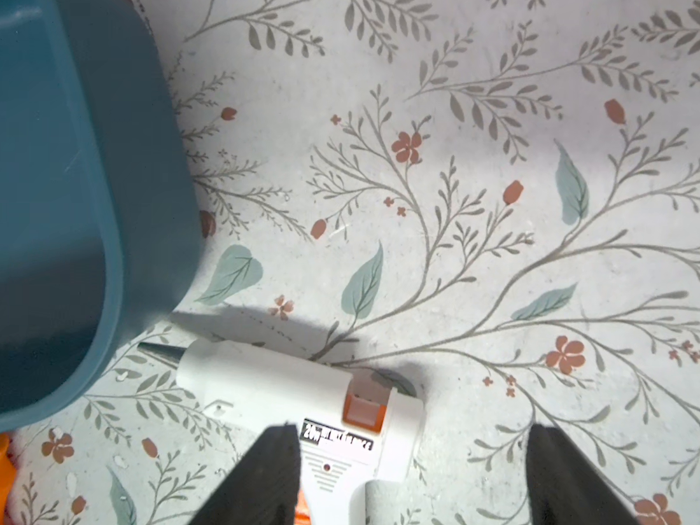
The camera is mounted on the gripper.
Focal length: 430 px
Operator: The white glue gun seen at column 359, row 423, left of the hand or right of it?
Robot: left
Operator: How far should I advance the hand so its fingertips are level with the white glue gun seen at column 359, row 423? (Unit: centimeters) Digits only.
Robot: 5.5
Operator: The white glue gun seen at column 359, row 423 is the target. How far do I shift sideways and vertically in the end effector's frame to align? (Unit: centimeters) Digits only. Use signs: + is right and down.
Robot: -2.2, 6.0
